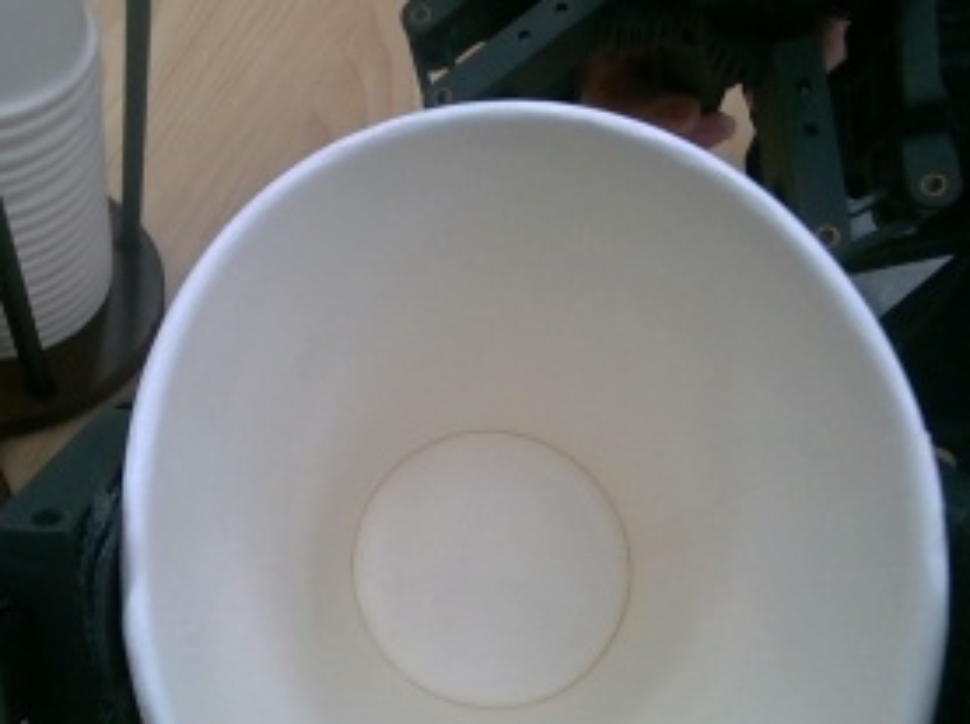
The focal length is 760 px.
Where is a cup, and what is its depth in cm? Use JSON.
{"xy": [527, 508], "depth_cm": 10.9}
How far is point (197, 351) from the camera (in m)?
0.069
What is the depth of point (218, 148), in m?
0.320
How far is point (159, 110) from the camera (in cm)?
32.4
